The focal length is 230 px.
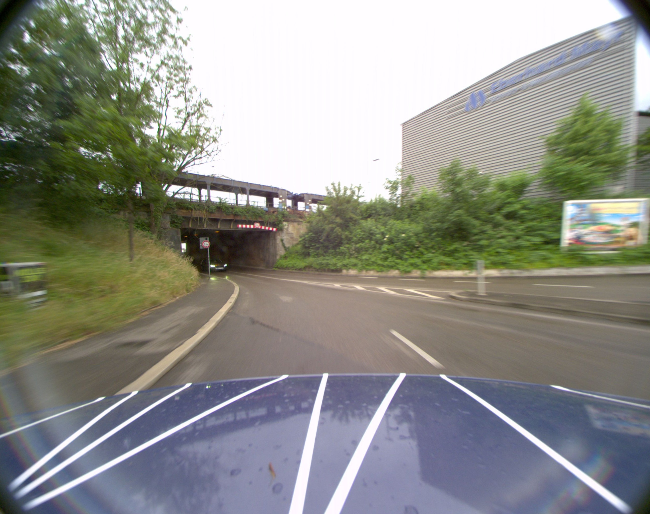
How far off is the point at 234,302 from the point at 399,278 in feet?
33.0

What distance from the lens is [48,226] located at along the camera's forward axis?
331 inches

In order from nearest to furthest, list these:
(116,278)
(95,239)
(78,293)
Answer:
(78,293), (116,278), (95,239)

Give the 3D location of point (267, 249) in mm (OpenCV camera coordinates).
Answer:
(-6639, -1191, 25994)

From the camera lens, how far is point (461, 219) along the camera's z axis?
523 inches

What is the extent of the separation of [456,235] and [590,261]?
614 cm

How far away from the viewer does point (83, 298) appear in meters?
6.06

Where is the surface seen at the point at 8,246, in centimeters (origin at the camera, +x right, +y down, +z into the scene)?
(-910, -36, 653)

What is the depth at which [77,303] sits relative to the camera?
594 centimetres

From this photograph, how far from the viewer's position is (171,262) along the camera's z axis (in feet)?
40.5

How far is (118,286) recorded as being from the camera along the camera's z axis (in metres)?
7.04

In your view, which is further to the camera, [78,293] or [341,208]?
[341,208]

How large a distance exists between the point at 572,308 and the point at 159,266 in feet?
51.7

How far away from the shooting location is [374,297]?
8.91m

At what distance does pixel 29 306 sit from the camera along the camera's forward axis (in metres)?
4.35

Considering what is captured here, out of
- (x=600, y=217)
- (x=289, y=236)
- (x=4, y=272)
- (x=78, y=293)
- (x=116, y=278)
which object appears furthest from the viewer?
(x=289, y=236)

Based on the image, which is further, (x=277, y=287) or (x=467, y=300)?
(x=277, y=287)

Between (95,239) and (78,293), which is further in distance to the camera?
(95,239)

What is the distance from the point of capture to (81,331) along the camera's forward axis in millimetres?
4301

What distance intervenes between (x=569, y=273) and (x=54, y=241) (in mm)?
22365

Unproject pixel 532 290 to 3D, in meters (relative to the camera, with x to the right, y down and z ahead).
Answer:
(8.25, 1.25, 9.13)

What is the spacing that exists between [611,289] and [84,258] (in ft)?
63.3

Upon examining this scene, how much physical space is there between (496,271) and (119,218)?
79.1ft
